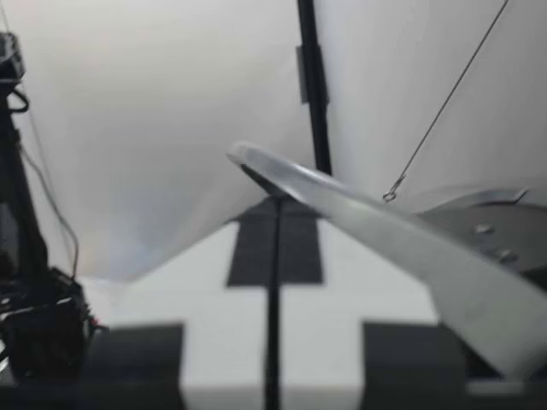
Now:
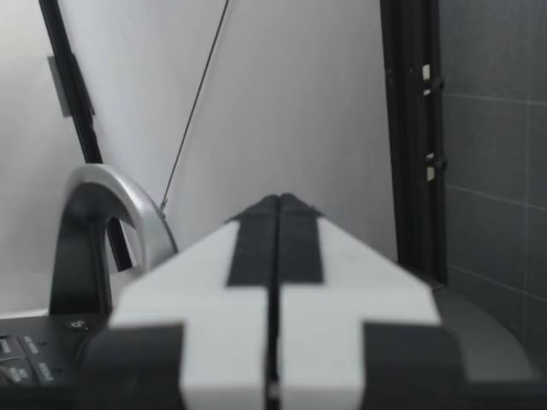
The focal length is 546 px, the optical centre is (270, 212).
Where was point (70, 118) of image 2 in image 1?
[307, 105]
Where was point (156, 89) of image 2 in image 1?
[414, 66]
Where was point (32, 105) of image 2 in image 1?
[275, 92]
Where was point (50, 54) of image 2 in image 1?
[299, 44]
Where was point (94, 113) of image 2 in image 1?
[329, 101]
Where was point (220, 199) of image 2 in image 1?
[472, 172]
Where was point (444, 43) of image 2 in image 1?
out of view
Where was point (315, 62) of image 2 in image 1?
out of view
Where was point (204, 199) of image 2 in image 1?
[451, 174]
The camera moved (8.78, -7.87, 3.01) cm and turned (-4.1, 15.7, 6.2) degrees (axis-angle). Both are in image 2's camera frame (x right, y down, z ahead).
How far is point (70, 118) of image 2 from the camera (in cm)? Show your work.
Match in image 1: (307, 105)
Lens distortion: small
Corrected for the turn = (307, 105) rotated by (4.1, -15.7, -6.2) degrees = (141, 66)
Disparity in x = 141 − 70 = 71 px
Pixels from centre = 141 − 270 = -129 px
Depth = (focal length × move right − pixels from centre × move ahead) ÷ disparity = (546 × 8.78 − (-129) × 3.01) ÷ 71 = (4793.88 − (-388.29)) ÷ 71 = 5182.17 ÷ 71 = 73.0 cm
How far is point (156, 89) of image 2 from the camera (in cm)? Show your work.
Match in image 1: (414, 66)
Lens distortion: small
Corrected for the turn = (414, 66) rotated by (4.1, -15.7, -6.2) degrees = (244, 21)
Disparity in x = 244 − 156 = 88 px
Pixels from centre = 244 − 270 = -26 px
Depth = (focal length × move right − pixels from centre × move ahead) ÷ disparity = (546 × 8.78 − (-26) × 3.01) ÷ 88 = (4793.88 − (-78.26)) ÷ 88 = 4872.14 ÷ 88 = 55.4 cm
